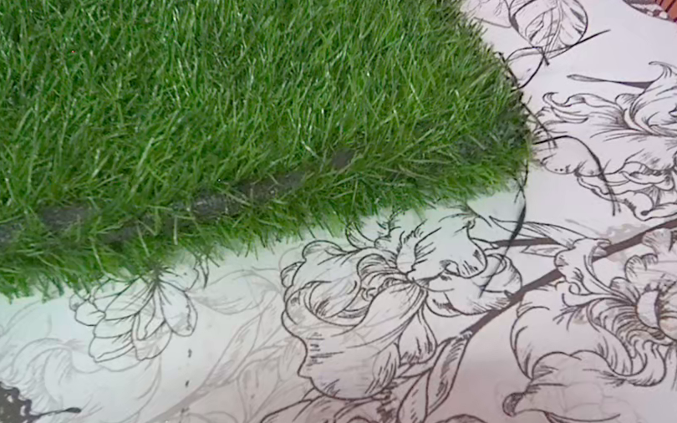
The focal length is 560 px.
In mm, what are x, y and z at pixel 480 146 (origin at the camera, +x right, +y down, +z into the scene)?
(57, -24, 224)

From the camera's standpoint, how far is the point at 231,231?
0.22 metres

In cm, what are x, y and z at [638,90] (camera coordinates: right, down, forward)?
(15.6, -5.8, 28.6)

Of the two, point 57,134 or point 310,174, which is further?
point 57,134

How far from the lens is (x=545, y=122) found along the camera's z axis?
27.4 centimetres

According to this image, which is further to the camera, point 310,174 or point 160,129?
point 160,129

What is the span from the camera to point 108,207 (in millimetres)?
208

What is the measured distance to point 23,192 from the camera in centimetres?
21.2

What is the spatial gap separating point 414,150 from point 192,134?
90mm

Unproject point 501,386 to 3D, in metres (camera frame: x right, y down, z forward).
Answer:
(0.057, 0.057, 0.192)

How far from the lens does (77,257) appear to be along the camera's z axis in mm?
213

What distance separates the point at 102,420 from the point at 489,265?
14.9 cm

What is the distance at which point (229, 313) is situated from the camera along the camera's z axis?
0.21 metres

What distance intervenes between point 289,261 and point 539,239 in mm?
104

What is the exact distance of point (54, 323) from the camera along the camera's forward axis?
0.21 meters

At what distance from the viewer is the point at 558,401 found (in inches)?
7.42

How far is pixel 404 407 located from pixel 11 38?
0.767 ft

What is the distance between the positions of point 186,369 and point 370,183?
0.09m

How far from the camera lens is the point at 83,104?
0.25 metres

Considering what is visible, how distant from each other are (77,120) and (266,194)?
0.290ft
